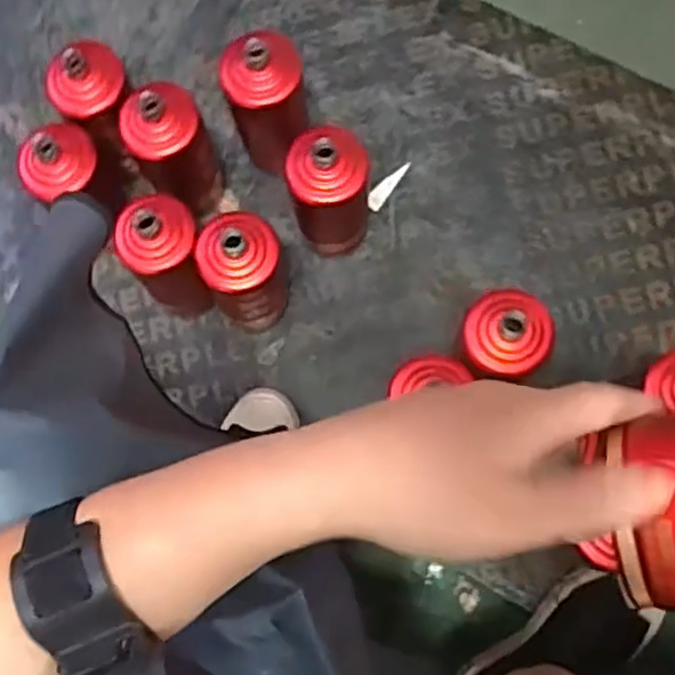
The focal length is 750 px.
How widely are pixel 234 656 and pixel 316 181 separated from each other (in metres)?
0.48

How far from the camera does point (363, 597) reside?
93.3cm

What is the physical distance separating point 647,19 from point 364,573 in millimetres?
847

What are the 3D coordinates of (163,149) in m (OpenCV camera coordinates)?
(-0.177, -0.189, 0.776)

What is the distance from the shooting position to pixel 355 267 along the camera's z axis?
0.90 metres

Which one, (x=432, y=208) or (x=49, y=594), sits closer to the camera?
(x=49, y=594)

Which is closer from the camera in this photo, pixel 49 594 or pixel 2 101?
pixel 49 594

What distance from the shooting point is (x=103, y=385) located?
0.40 metres

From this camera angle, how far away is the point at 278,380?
876 mm

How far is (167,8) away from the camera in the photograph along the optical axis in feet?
3.26

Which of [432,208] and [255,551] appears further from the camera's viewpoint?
[432,208]

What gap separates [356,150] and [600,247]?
0.32 meters

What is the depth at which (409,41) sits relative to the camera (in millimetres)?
960

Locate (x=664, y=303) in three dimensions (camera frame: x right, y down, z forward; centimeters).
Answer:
(36.2, -3.5, 87.4)

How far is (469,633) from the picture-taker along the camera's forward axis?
2.949 feet

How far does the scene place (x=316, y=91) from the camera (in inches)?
37.63

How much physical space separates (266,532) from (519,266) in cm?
69.3

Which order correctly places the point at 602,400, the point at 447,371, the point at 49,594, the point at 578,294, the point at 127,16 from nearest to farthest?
the point at 49,594
the point at 602,400
the point at 447,371
the point at 578,294
the point at 127,16

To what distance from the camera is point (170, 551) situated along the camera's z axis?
255 mm

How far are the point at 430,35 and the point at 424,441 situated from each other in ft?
2.63

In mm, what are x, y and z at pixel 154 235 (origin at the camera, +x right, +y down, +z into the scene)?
(-179, -98, 736)

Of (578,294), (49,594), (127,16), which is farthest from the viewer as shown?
(127,16)

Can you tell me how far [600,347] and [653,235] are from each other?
14.4 centimetres
